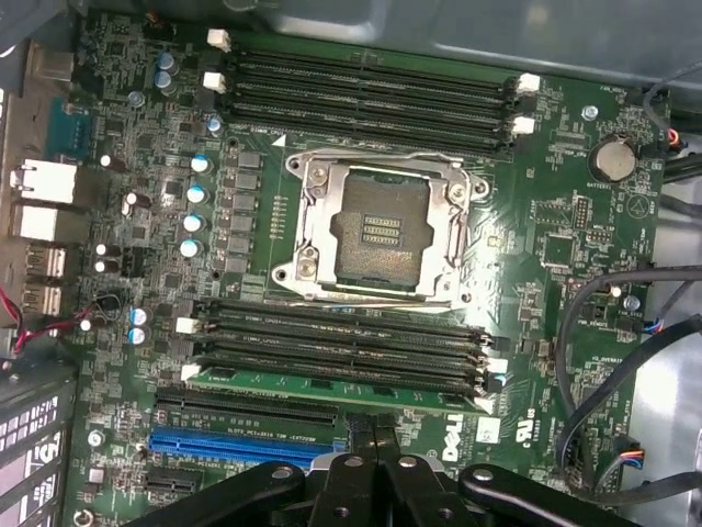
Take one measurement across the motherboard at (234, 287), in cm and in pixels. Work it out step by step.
Physical size ≈ 25.9 cm
Opposite edges: (31, 258), (553, 334)
Apparent size = sqrt((553 - 31)^2 + (334 - 258)^2) = 528 px
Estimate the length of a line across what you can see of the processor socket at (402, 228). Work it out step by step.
Physical size ≈ 8.4 cm
Opposite edges: (298, 222), (467, 233)
Apparent size = sqrt((467 - 298)^2 + (233 - 222)^2) = 169 px
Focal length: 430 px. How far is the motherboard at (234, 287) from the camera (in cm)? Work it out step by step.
Depth = focal length * physical size / apparent size = 430 * 25.9 / 528 = 21.1 cm
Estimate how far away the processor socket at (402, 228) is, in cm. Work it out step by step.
Depth = focal length * physical size / apparent size = 430 * 8.4 / 169 = 21.4 cm
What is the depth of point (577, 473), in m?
0.221
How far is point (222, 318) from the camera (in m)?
0.215
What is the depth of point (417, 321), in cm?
22.1
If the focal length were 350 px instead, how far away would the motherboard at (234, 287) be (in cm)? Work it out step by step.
Depth = focal length * physical size / apparent size = 350 * 25.9 / 528 = 17.2 cm
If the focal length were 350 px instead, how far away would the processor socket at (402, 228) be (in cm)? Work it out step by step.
Depth = focal length * physical size / apparent size = 350 * 8.4 / 169 = 17.4 cm
